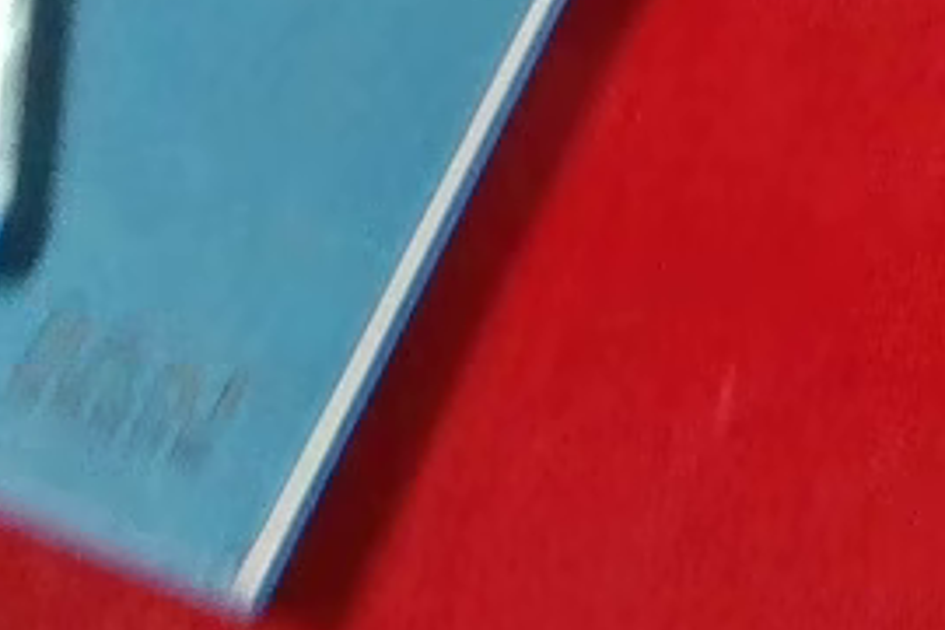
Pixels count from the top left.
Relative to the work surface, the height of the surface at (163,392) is 0.7 inches.
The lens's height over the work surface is 14.4 inches.
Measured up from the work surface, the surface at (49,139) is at 0.7 inches.
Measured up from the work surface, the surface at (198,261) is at 0.7 inches.
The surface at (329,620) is 0.0 inches above the work surface.
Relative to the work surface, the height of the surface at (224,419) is 0.7 inches.
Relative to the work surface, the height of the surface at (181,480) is 0.7 inches.
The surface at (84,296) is 0.7 inches above the work surface.
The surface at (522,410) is 0.0 inches above the work surface.
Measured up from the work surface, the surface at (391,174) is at 0.7 inches.
